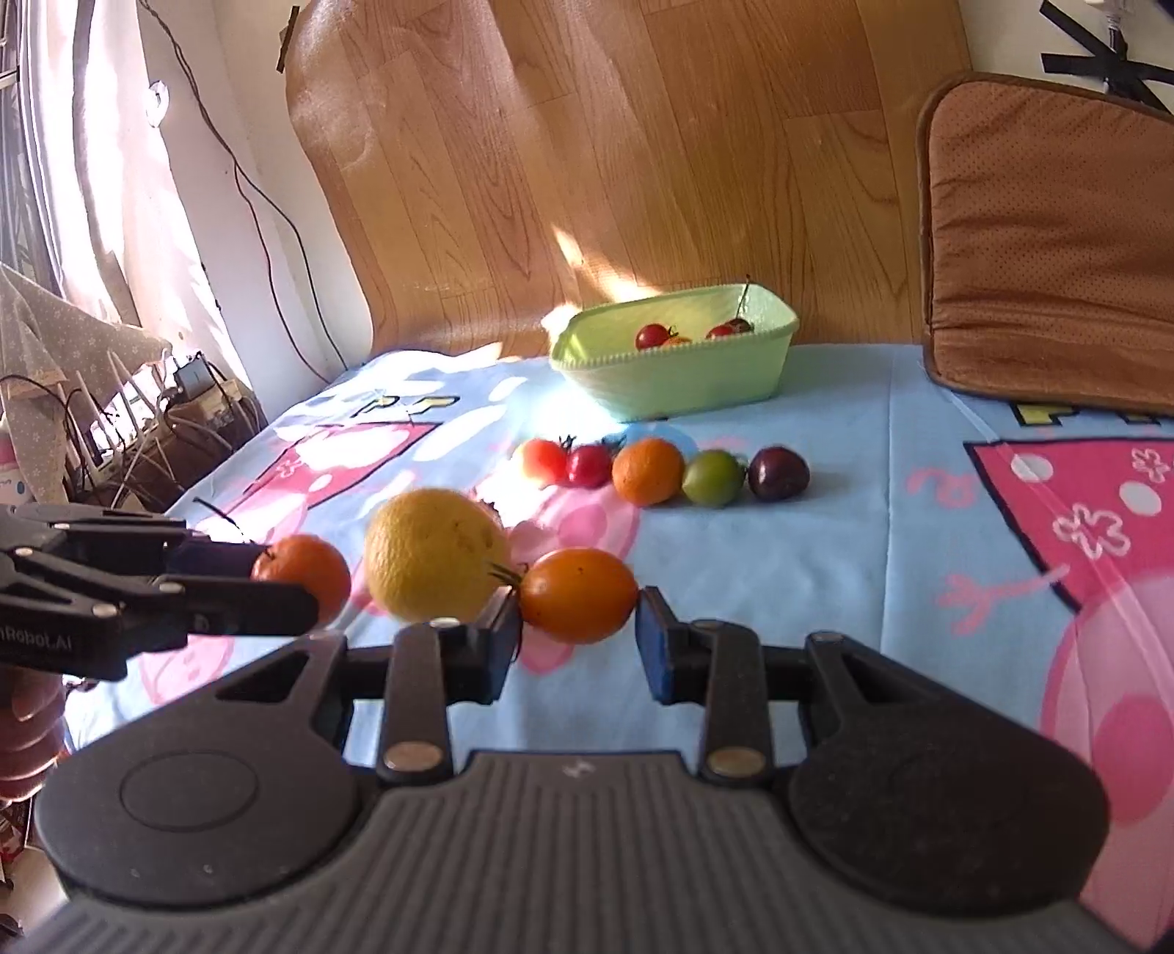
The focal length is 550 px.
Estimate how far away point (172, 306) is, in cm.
73.3
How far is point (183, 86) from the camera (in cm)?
51.3
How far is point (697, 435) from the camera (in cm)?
33.8
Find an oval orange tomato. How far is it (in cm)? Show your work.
Position in the image: (580, 594)
Edges: (533, 565), (623, 623)
Span in the image = √((623 − 533)² + (623 − 565)²) = 107 px
Actual span ≈ 2.9 cm
Depth = focal length × actual span ÷ span in the image = 550 × 2.9 ÷ 107 = 14.9 cm
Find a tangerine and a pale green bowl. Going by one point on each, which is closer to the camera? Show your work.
Tangerine: pixel (650, 468), depth ≈ 27.1 cm
Pale green bowl: pixel (739, 369), depth ≈ 33.9 cm
Depths: 27.1 < 33.9
Closer: tangerine
